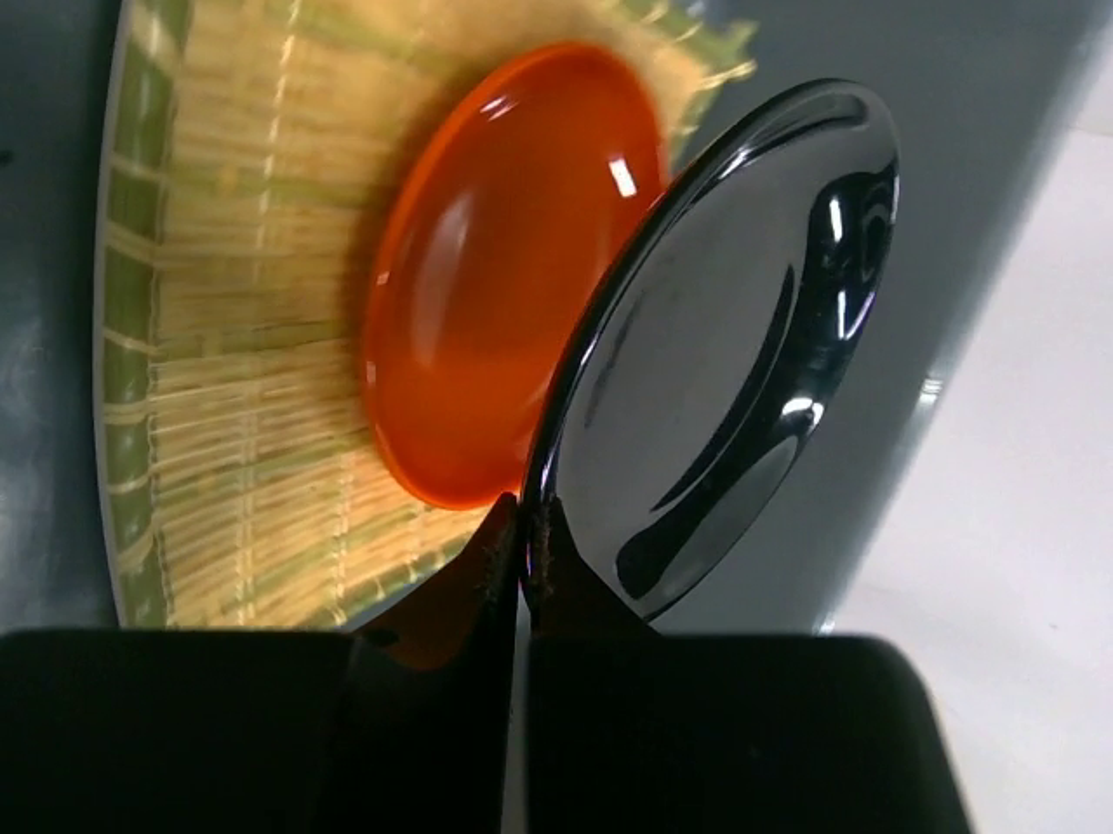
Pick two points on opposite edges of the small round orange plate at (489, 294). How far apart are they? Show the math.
True size ≈ 13.8 cm
Edge pixels: (393, 474), (599, 47)
Size in the image = √((599 − 393)² + (474 − 47)²) = 474 px
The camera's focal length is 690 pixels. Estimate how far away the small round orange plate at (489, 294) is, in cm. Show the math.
Depth = focal length × true size / size in the image = 690 × 13.8 / 474 = 20.1 cm
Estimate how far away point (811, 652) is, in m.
0.033
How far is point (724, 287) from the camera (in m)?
0.177
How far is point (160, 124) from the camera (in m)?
0.117
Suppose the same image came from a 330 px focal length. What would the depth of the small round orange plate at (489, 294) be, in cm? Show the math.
Depth = focal length × true size / size in the image = 330 × 13.8 / 474 = 9.6 cm
